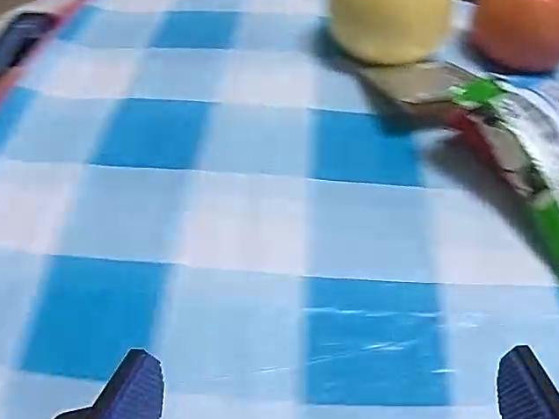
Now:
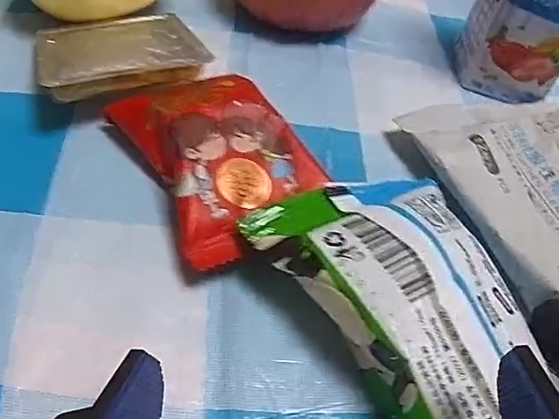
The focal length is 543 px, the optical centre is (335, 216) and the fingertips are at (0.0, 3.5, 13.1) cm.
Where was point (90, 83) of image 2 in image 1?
[429, 102]
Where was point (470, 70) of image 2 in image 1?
out of view
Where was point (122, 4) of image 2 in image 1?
[420, 53]
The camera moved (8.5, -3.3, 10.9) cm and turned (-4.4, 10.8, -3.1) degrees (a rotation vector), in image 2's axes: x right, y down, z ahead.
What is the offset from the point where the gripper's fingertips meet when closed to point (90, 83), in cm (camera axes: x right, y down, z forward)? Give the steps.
Match in image 1: (429, 102)
Lens distortion: too large to triangulate
Depth ≈ 16.8 cm
Right of the camera ≈ -8.3 cm
Down from the camera ≈ -4.6 cm
From the fingertips = (right, down, depth) - fingertips = (-8.3, -4.6, 16.8) - (0.0, 3.5, 13.1) = (-8.3, -8.1, 3.7) cm
Would closing now pinch that exact spot? no
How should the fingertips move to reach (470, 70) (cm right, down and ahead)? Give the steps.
Match in image 1: out of view, so can't triangulate
Depth ≈ 25.3 cm
Right of the camera ≈ 6.6 cm
Down from the camera ≈ -7.2 cm
From the fingertips = (right, down, depth) - fingertips = (6.6, -7.2, 25.3) - (0.0, 3.5, 13.1) = (6.6, -10.7, 12.2) cm
Would closing now pinch that exact spot? no
